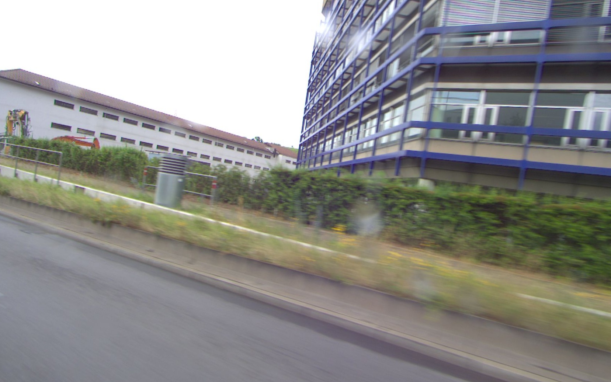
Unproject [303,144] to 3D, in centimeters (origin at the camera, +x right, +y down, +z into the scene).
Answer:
(-23, -589, 4823)

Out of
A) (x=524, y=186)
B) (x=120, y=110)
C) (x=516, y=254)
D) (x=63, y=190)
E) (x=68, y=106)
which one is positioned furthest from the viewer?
(x=120, y=110)

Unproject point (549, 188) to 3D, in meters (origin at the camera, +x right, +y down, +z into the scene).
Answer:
(9.32, -0.07, 13.86)

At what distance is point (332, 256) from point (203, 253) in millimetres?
2392

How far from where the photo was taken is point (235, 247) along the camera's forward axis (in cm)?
662

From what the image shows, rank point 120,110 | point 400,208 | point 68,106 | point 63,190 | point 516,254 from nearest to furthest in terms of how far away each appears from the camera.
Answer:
point 516,254 → point 400,208 → point 63,190 → point 68,106 → point 120,110

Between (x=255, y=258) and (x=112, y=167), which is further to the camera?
(x=112, y=167)

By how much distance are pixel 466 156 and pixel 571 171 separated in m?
3.63

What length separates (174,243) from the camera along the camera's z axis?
23.3 feet

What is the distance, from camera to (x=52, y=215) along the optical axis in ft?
31.7

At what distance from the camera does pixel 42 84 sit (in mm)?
55620

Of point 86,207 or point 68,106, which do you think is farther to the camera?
point 68,106

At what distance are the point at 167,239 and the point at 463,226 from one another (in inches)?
320

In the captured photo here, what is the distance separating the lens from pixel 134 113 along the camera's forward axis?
2646 inches

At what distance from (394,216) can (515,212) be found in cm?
344

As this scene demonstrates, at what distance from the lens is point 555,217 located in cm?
947

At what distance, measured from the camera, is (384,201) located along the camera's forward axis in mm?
12002

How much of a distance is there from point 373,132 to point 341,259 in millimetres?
18158

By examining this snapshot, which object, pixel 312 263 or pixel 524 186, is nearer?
pixel 312 263

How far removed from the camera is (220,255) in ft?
21.1

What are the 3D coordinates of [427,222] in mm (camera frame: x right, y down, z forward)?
(3694, 915, 10941)

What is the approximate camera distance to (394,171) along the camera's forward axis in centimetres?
1874

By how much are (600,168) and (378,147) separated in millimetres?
10582
